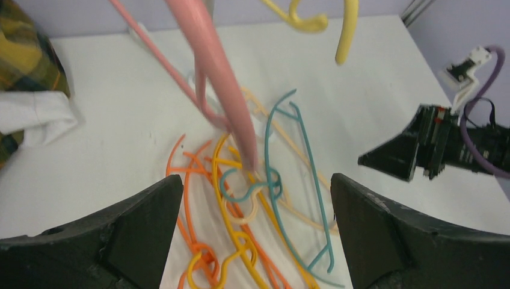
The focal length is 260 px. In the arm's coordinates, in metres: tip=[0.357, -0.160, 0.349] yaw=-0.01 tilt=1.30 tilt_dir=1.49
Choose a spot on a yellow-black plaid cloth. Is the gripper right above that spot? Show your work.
Yellow-black plaid cloth: pixel (32, 72)
Spot straight below the gripper: (214, 232)
Error right in the picture: about -0.295 m
Error up in the picture: about 0.221 m
Picture right, in the arm's axes = (cos(yaw), sin(yaw)) = (cos(-0.01), sin(-0.01)) = (1.000, -0.010)
Picture up, in the arm's axes = (-sin(yaw), cos(yaw)) = (0.010, 1.000)
Move = error right * picture right + error up * picture up = -0.295 * (1.000, -0.010) + 0.221 * (0.010, 1.000) = (-0.293, 0.224) m
New position = tip + move = (0.357, -0.160) + (-0.293, 0.224) = (0.064, 0.064) m
Length of the move = sqrt((-0.293)^2 + 0.224^2) = 0.369 m
Lined up (within 0.02 m)? 0.369 >= 0.02, so no
